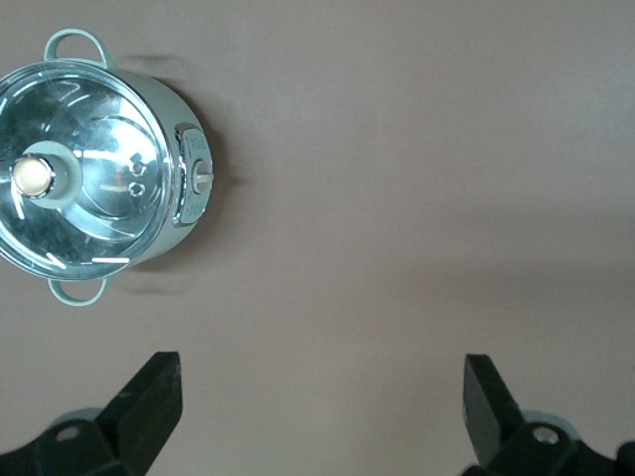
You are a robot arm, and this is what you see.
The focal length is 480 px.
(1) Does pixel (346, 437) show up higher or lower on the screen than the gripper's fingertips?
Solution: Lower.
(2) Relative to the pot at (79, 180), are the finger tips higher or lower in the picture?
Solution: Lower.
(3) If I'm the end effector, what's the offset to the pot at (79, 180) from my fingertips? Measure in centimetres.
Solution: 27.0 cm to the left, 5.2 cm up and 33.2 cm forward.
